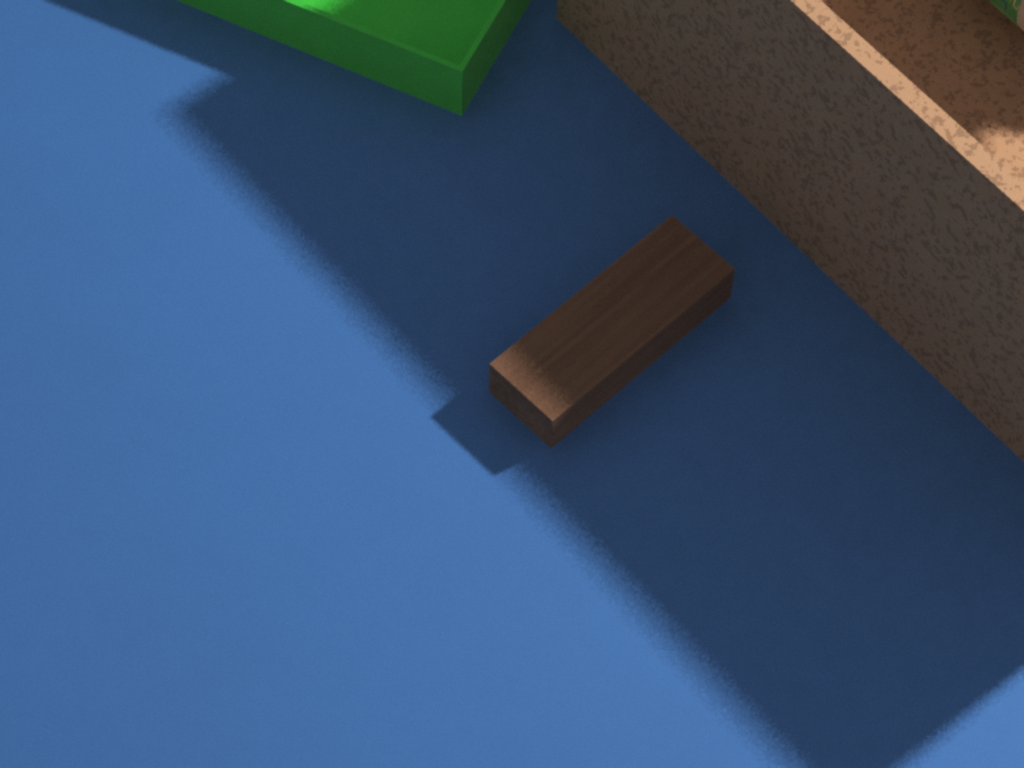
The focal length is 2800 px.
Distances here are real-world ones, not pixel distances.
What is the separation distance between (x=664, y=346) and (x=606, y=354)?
0.091ft

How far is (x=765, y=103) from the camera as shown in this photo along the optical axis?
0.955 metres

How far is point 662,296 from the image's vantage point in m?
0.963

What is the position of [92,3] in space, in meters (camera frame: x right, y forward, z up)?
(-0.157, 1.045, 0.142)

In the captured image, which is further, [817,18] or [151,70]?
[151,70]

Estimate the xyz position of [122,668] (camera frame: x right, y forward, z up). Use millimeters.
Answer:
(-127, 910, -93)

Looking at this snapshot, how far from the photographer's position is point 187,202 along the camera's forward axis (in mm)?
1002

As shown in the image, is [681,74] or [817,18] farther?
[681,74]

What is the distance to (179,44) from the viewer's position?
40.81 inches

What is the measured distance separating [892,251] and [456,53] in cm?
19.0

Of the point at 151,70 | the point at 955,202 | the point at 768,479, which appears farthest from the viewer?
the point at 151,70

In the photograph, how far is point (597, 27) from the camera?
1.023 meters

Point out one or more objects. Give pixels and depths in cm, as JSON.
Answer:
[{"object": "block", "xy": [610, 331], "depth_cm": 95.6}]

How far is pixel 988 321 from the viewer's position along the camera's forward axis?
3.015 feet

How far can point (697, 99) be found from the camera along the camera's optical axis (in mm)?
993

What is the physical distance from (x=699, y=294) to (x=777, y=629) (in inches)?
4.78

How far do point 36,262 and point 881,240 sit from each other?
0.296 m

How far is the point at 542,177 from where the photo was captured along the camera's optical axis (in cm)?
101.0
